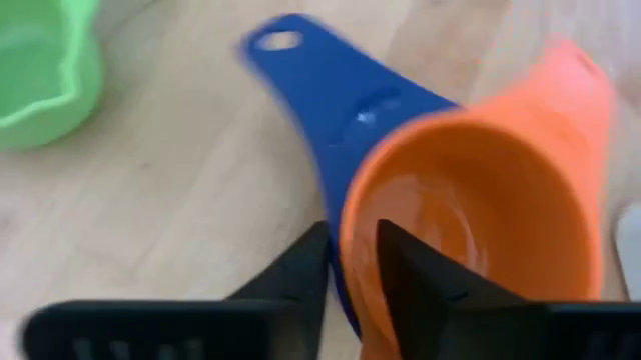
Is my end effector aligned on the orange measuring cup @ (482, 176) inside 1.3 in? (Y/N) N
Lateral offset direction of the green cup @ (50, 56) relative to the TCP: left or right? For the green cup @ (50, 56), it's left.
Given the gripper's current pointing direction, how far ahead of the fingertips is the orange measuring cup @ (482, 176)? About 1.8 cm.
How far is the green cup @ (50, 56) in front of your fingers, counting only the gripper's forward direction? 4.1 cm along the approach axis.
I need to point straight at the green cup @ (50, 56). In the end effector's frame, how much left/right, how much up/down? You'd move 12.0 cm to the left and 5.9 cm up.
